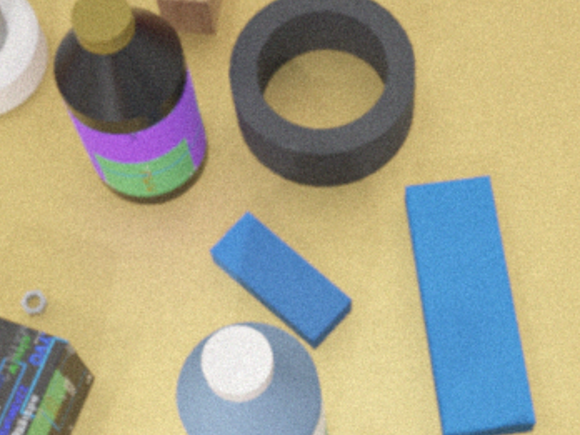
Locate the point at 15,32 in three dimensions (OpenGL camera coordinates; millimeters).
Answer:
(-164, 111, -831)

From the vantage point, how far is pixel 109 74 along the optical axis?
2.295 ft

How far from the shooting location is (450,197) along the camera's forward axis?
30.92 inches

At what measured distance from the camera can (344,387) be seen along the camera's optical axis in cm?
77.4

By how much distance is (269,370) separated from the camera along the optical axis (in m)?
0.60

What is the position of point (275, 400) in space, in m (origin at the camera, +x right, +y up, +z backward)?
(-0.006, -0.081, -0.621)

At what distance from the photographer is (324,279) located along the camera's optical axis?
77.7 cm

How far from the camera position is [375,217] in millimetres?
810

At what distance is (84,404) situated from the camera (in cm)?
77.8

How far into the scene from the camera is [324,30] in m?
0.83

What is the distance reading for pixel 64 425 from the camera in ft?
2.48

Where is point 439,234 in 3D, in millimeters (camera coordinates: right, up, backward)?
(84, -9, -778)
